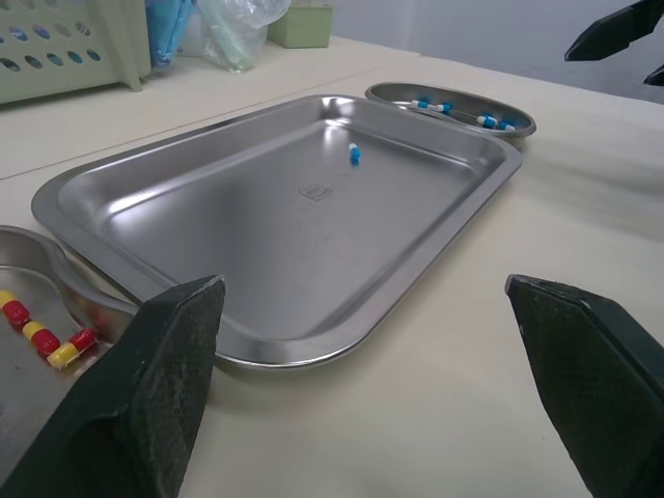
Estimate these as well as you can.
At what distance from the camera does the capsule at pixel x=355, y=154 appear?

34.5cm.

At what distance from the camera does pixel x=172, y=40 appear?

48.4cm.

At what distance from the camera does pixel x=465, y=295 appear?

21.5cm.

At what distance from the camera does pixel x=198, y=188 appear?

28.8cm.

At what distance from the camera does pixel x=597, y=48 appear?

27.8cm.

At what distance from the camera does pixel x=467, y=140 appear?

35.3cm.

